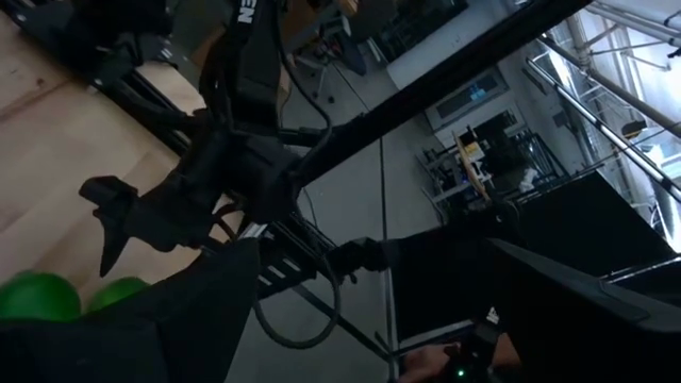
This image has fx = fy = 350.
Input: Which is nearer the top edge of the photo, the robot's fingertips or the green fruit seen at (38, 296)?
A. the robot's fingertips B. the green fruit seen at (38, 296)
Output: A
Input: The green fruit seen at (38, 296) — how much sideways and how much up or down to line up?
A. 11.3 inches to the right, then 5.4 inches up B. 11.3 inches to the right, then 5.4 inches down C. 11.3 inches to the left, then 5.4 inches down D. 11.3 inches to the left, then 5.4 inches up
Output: C
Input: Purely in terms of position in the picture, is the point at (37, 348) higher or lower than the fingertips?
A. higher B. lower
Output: B
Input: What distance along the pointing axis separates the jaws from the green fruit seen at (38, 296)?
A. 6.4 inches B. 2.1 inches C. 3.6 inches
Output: A
